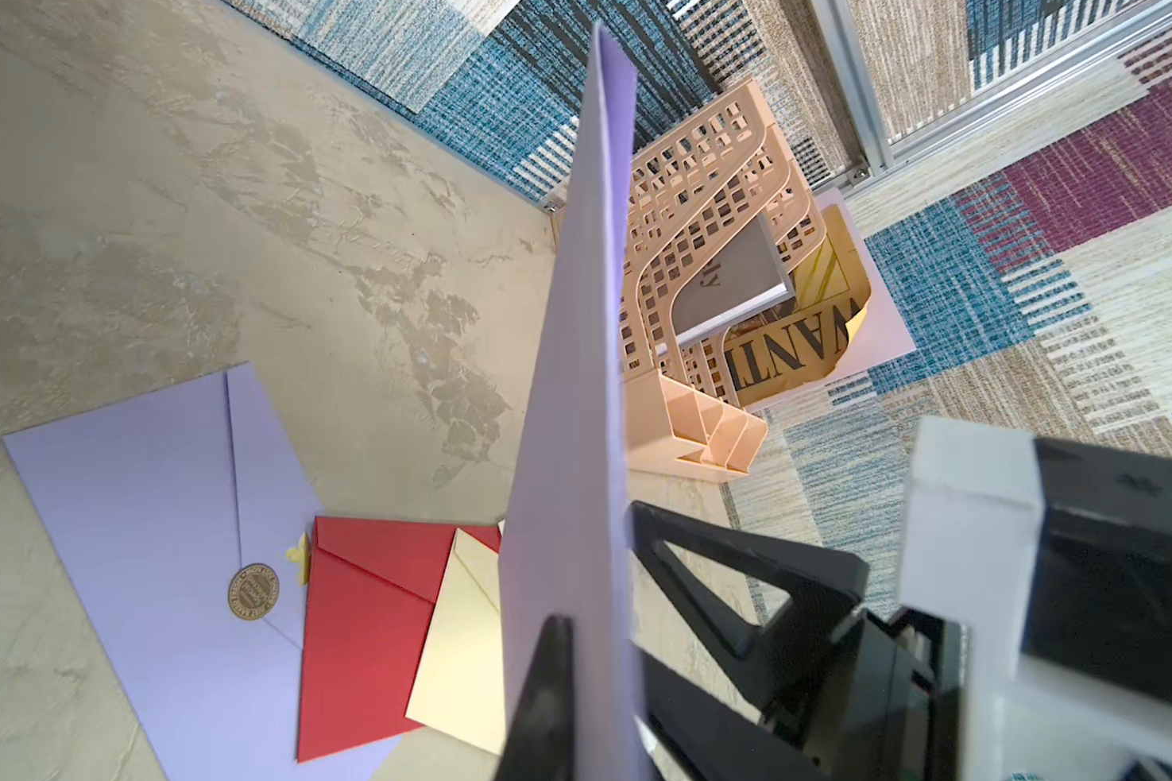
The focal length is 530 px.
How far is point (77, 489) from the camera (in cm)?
23.3
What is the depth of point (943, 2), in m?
0.58
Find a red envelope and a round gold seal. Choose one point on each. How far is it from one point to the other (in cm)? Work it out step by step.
Red envelope: pixel (379, 562), depth: about 32.5 cm
Round gold seal: pixel (252, 589), depth: about 27.0 cm
Gap in the image plane: about 4.5 cm
Depth gap = 32.5 - 27.0 = 5.5 cm
Distance = sqrt(gap in the image plane^2 + depth gap^2) = sqrt(4.5^2 + 5.5^2) = 7.1 cm
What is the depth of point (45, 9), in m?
0.30
